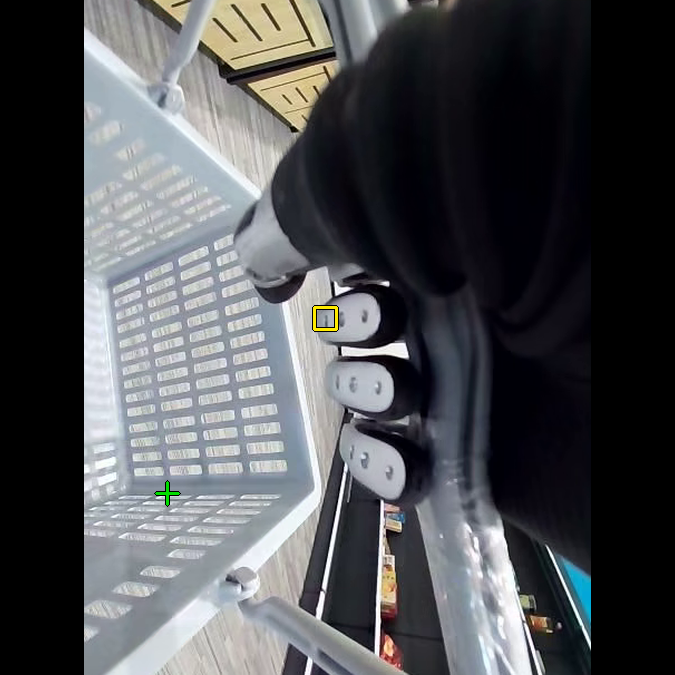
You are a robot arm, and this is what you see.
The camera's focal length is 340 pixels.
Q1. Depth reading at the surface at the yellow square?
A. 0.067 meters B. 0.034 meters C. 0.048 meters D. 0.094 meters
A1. D. 0.094 meters

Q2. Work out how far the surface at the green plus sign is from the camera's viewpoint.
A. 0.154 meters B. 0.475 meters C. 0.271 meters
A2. C. 0.271 meters

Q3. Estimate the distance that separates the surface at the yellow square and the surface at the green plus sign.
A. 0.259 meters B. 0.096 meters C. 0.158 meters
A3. A. 0.259 meters

